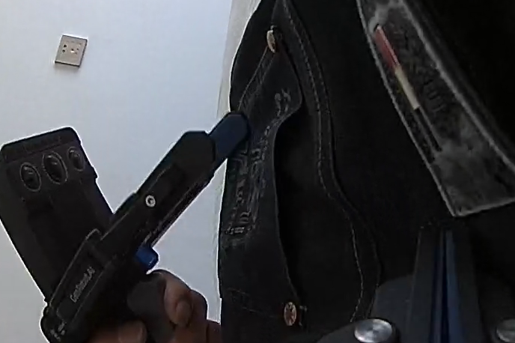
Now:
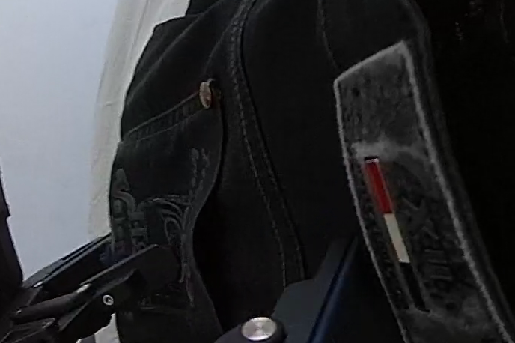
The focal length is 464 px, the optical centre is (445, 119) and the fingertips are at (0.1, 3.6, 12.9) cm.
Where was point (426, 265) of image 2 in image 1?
[428, 102]
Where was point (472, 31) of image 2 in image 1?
out of view
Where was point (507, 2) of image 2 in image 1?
out of view
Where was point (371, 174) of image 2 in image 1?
[380, 41]
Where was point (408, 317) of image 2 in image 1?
[438, 169]
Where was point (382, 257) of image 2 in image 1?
[407, 115]
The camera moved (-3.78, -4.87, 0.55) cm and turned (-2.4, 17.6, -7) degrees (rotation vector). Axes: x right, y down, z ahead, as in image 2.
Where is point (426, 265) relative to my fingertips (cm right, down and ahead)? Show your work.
Match in image 1: (428, 102)
Lens distortion: small
With the camera's turn undone = (428, 102) rotated by (2.4, -17.6, 7) degrees = (283, 70)
Disparity in y = 70 − 265 = -195 px
Pixels from centre = 70 − 119 = -49 px
Depth = (focal length × move down − pixels from centre × move ahead) / disparity = (464 × (-4.87) − (-49) × 0.55) / (-195) = (-2259.68 − (-26.95)) / (-195) = -2232.73 / (-195) = 11.4 cm
Right of the camera = (x − centre x) × depth / focal length = (426 − 445) × 11.4 / 464 = -0.5 cm
Down from the camera = (y − centre y) × depth / focal length = (265 − 119) × 11.4 / 464 = 3.6 cm
From the fingertips = (right, down, depth) − fingertips = (-0.5, 3.6, 11.4) − (0.1, 3.6, 12.9) = (-0.6, 0.0, -1.5) cm
Is that point where the fingertips would close? yes
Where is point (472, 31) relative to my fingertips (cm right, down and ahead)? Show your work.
Match in image 1: out of view, so can't triangulate
Estimated depth ≈ 12.2 cm
Right of the camera = (x − centre x) × depth / focal length = (472 − 445) × 12.2 / 464 = 0.7 cm
Down from the camera = (y − centre y) × depth / focal length = (31 − 119) × 12.2 / 464 = -2.3 cm
From the fingertips = (right, down, depth) − fingertips = (0.7, -2.3, 12.2) − (0.1, 3.6, 12.9) = (0.6, -5.9, -0.7) cm
Is that point where the fingertips would close? no
